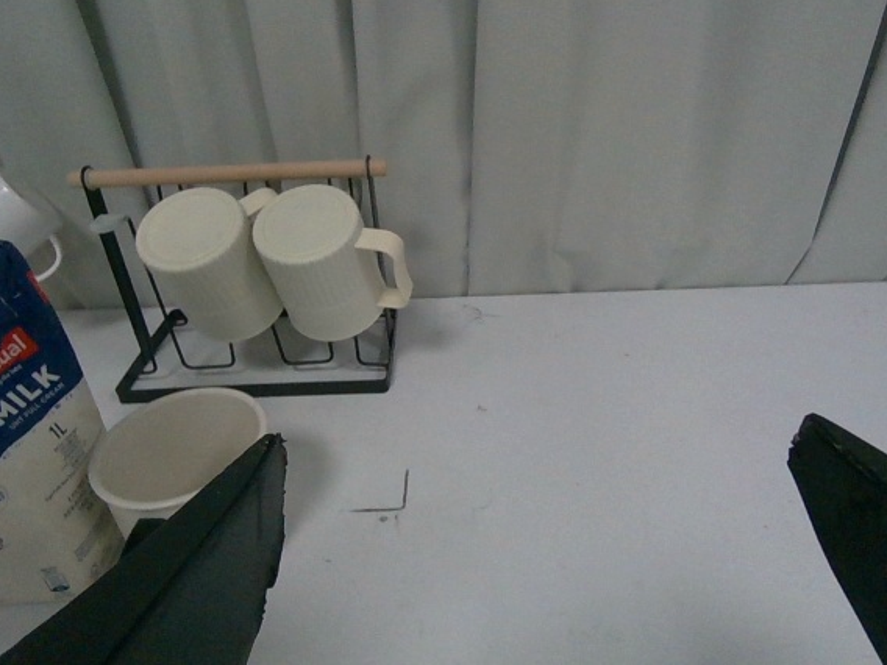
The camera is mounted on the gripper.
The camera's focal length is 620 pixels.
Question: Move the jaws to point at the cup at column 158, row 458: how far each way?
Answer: Move 20.0 centimeters to the left and 21.2 centimeters down.

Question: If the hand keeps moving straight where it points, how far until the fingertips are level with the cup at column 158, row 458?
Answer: 20.9 centimeters or so.

